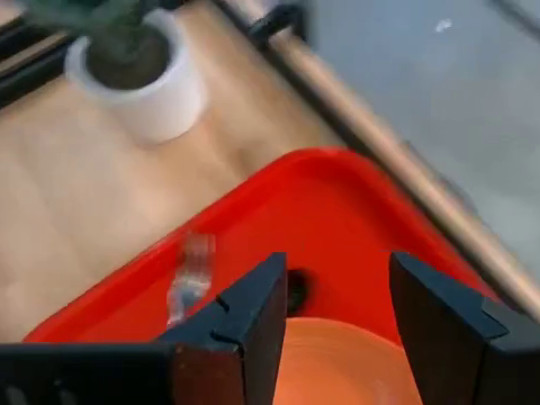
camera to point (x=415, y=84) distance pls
136.1 cm

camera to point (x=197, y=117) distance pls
37.3 cm

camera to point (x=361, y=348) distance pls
27.0 cm

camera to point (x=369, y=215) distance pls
32.5 cm

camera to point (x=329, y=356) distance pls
28.2 cm

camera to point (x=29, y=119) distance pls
39.4 cm

